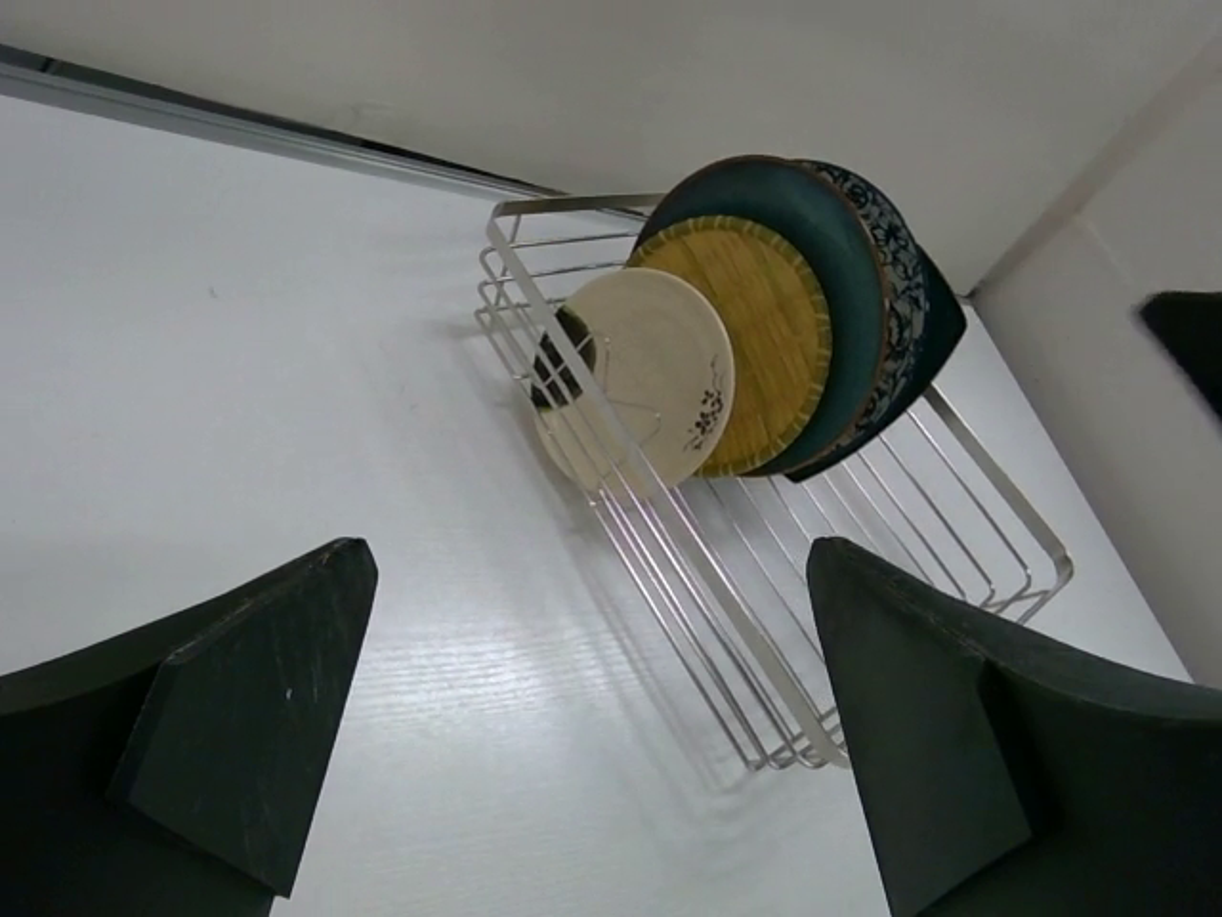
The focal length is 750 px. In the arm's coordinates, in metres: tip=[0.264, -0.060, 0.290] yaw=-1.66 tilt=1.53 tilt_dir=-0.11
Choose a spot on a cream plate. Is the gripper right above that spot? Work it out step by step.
Cream plate: at (663, 358)
Where the gripper would land: (358, 825)
Error right in the picture ≈ 0.124 m
Error up in the picture ≈ 0.268 m
Picture right, in the arm's axes = (cos(yaw), sin(yaw)) = (cos(-1.66), sin(-1.66)) = (-0.089, -0.996)
Picture up, in the arm's axes = (-sin(yaw), cos(yaw)) = (0.996, -0.089)
Move = error right · picture right + error up · picture up = 0.124 · (-0.089, -0.996) + 0.268 · (0.996, -0.089) = (0.256, -0.147) m
New position = tip + move = (0.264, -0.060) + (0.256, -0.147) = (0.520, -0.207) m
Distance to move = √(0.256² + (-0.147)²) = 0.295 m
Lined up (within 0.02 m)? 0.295 ≥ 0.02, so no
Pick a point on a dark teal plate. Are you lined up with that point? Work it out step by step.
Dark teal plate: at (770, 191)
Where the gripper would land: (358, 825)
Error right in the picture ≈ 0.154 m
Error up in the picture ≈ 0.342 m
Picture right, in the arm's axes = (cos(yaw), sin(yaw)) = (cos(-1.66), sin(-1.66)) = (-0.089, -0.996)
Picture up, in the arm's axes = (-sin(yaw), cos(yaw)) = (0.996, -0.089)
Move = error right · picture right + error up · picture up = 0.154 · (-0.089, -0.996) + 0.342 · (0.996, -0.089) = (0.327, -0.184) m
New position = tip + move = (0.264, -0.060) + (0.327, -0.184) = (0.591, -0.244) m
Distance to move = √(0.327² + (-0.184)²) = 0.375 m
Lined up (within 0.02 m)? 0.375 ≥ 0.02, so no
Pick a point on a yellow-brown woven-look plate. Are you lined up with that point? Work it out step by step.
Yellow-brown woven-look plate: at (766, 295)
Where the gripper would land: (358, 825)
Error right in the picture ≈ 0.177 m
Error up in the picture ≈ 0.305 m
Picture right, in the arm's axes = (cos(yaw), sin(yaw)) = (cos(-1.66), sin(-1.66)) = (-0.089, -0.996)
Picture up, in the arm's axes = (-sin(yaw), cos(yaw)) = (0.996, -0.089)
Move = error right · picture right + error up · picture up = 0.177 · (-0.089, -0.996) + 0.305 · (0.996, -0.089) = (0.288, -0.203) m
New position = tip + move = (0.264, -0.060) + (0.288, -0.203) = (0.552, -0.263) m
Distance to move = √(0.288² + (-0.203)²) = 0.352 m
Lined up (within 0.02 m)? 0.352 ≥ 0.02, so no
